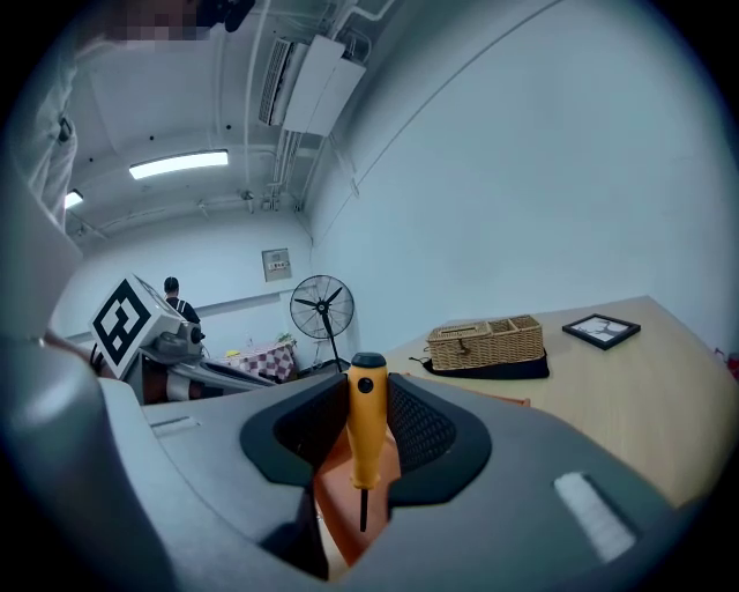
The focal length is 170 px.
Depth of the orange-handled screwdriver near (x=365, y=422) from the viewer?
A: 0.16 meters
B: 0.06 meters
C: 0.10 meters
C
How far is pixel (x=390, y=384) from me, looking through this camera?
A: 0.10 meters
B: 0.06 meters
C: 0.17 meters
A
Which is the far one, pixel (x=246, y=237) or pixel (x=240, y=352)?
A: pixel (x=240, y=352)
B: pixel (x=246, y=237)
B
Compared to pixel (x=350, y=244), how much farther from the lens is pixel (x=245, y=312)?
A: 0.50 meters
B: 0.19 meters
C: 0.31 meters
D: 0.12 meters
A
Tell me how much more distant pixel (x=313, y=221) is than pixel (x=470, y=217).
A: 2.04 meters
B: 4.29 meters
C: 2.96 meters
A
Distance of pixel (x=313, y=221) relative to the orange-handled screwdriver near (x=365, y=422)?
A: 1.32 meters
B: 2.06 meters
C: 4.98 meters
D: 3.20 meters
D
